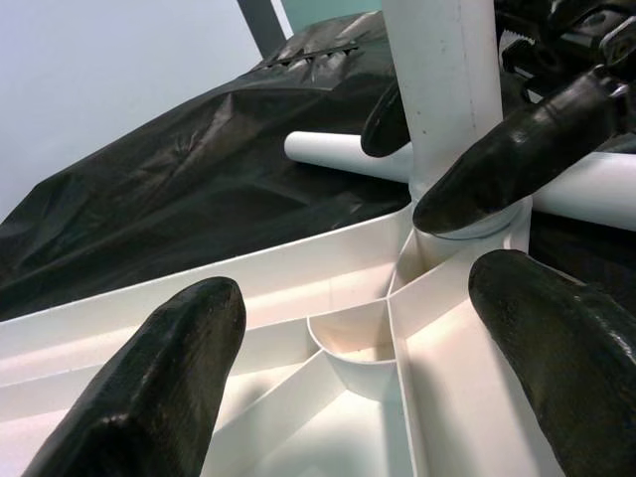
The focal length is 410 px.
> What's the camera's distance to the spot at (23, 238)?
Looks like 41.8 centimeters.
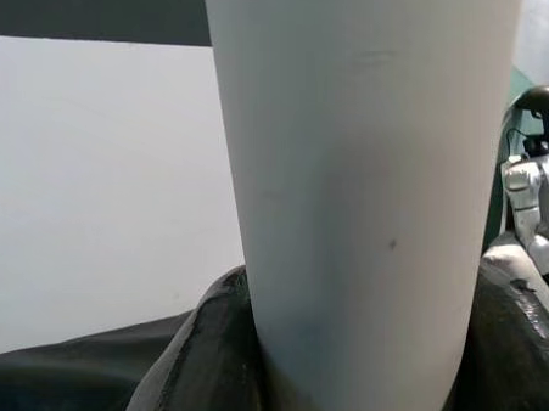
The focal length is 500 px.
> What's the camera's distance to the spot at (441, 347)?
Looks like 6.4 centimeters.
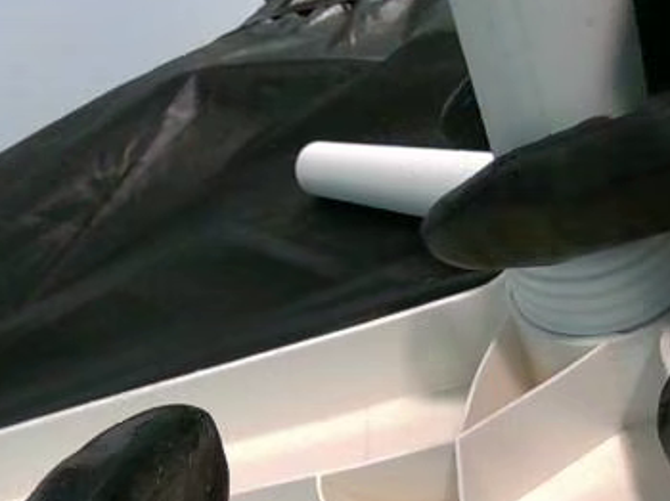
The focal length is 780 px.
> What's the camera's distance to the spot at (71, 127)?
Looks like 51.5 centimeters.
